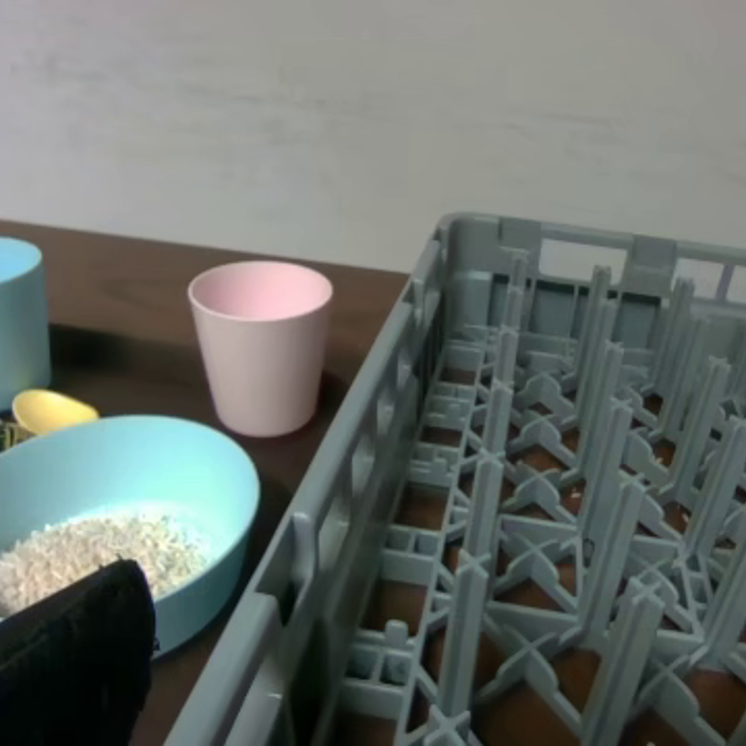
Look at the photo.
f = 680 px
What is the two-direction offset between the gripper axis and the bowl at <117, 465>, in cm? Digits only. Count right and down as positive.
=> (-17, 10)
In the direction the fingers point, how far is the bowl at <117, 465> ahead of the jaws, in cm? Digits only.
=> 19
